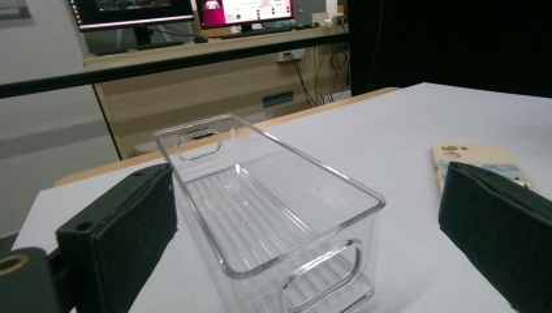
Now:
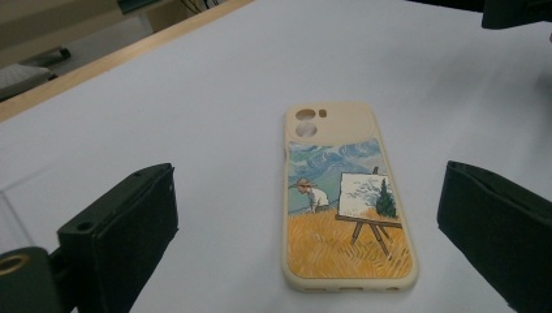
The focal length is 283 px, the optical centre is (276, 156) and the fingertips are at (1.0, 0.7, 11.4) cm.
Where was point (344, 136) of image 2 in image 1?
[485, 160]
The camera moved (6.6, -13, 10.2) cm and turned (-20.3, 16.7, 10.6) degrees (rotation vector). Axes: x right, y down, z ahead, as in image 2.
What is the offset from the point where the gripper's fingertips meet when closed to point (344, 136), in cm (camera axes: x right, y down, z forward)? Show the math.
Match in image 1: (485, 160)
Lens distortion: small
Corrected for the turn = (485, 160) rotated by (20.3, -16.7, -10.6) degrees = (377, 34)
Parallax in y = 34 - 136 = -102 px
Pixels from centre = 34 - 156 = -122 px
Depth = (focal length * move down - pixels from centre * move ahead) / parallax = (283 * (-13) - (-122) * 10.2) / (-102) = (-3679 - (-1244.4)) / (-102) = -2434.6 / (-102) = 23.9 cm
Right of the camera = (x - centre x) * depth / focal length = (344 - 276) * 23.9 / 283 = 5.7 cm
Down from the camera = (y - centre y) * depth / focal length = (136 - 156) * 23.9 / 283 = -1.7 cm
From the fingertips = (right, down, depth) - fingertips = (5.7, -1.7, 23.9) - (1.0, 0.7, 11.4) = (4.7, -2.4, 12.5) cm
Would the fingertips close on that exact spot? no
